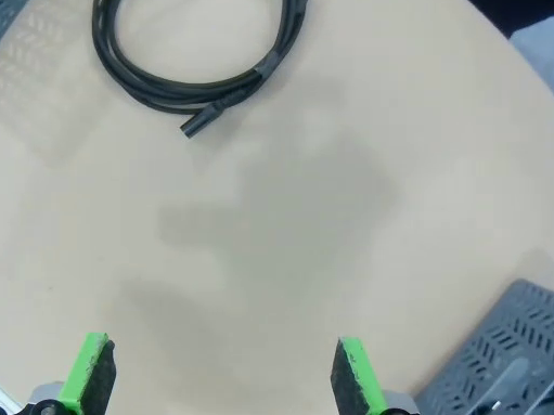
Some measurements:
**From where this photo was taken, how far away is the point at 265,293?
Options: 12.5 inches | 25.5 inches**
12.5 inches

**From where this photo was taken, how far away is the point at 412,381?
Options: 18.8 inches | 12.9 inches | 27.4 inches | 39.9 inches**
12.9 inches

**From where this photo was taken, how far away is the point at 299,368?
Options: 5.8 inches | 12.8 inches**
12.8 inches

**From where this photo was taken, how far away is the point at 498,396?
Options: 9.4 inches | 6.6 inches**
9.4 inches

**From where this photo was taken, how far away is the point at 300,221?
Options: 20.0 inches | 7.5 inches | 32.6 inches | 12.2 inches**
12.2 inches

**From where this photo was taken, how far away is the point at 528,198?
Options: 34.9 inches | 20.6 inches | 12.2 inches**
12.2 inches

